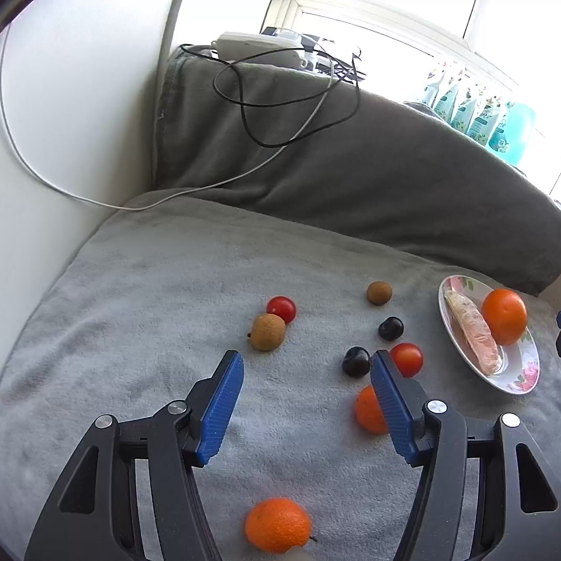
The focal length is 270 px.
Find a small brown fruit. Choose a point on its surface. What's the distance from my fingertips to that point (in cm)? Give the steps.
Where the fingertips would meet: pixel (306, 355), depth ≈ 13.1 cm
Small brown fruit: pixel (268, 332), depth ≈ 19.7 cm
Ahead = object depth − fingertip depth = 19.7 − 13.1 = 6.6 cm
Right of the fingertips ≈ -2.9 cm
Down from the fingertips ≈ 0.0 cm
Total distance = √(ahead² + right² + down²) = √(6.6² + (-2.9)² + 0.0²) = 7.2 cm
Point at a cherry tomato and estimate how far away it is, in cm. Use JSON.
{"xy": [407, 355], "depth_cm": 20.8}
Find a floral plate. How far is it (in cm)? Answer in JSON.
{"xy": [517, 376], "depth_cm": 22.6}
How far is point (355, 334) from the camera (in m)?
0.240
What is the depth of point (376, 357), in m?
0.112
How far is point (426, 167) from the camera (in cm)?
31.2
